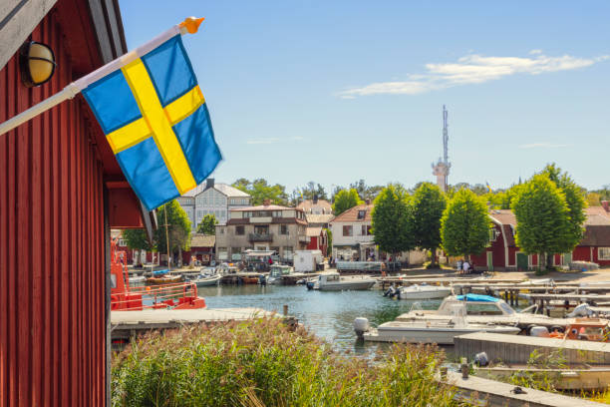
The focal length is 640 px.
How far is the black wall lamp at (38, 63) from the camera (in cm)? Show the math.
Endpoints: (36, 41), (36, 86)
Real span ~ 34.4 cm
Apparent span = 86 - 41 = 45 px
Depth = focal length * real span / apparent span = 640 * 34.4 / 45 = 489.2 cm
